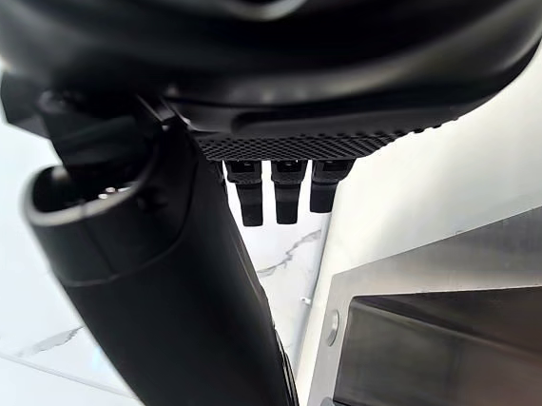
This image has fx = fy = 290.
Does the spot at pixel (47, 229) or the spot at pixel (274, 403) sit farther from the camera?

spot at pixel (274, 403)

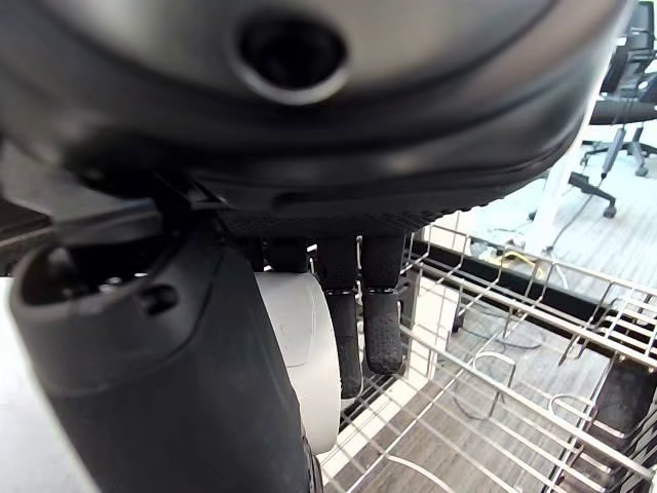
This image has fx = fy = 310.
Does the spot at pixel (279, 358) or the spot at pixel (155, 286) sit farther from the camera?

spot at pixel (279, 358)

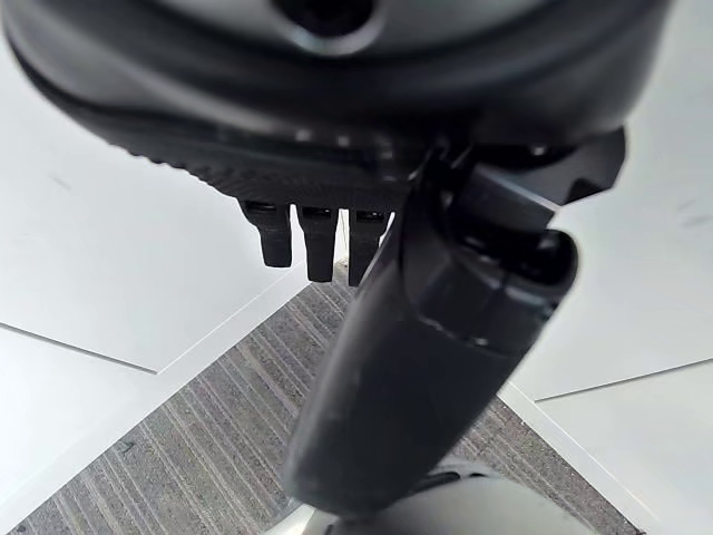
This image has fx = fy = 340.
Does the spot at pixel (677, 431) or the spot at pixel (10, 497) sit farther from the camera?

spot at pixel (10, 497)

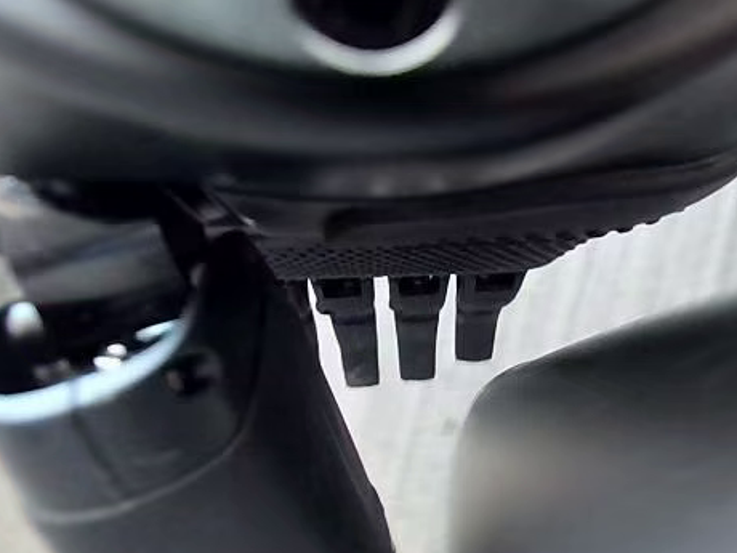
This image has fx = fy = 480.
Does the spot at pixel (495, 234) or the spot at pixel (221, 55) sit farther from the camera?

spot at pixel (495, 234)

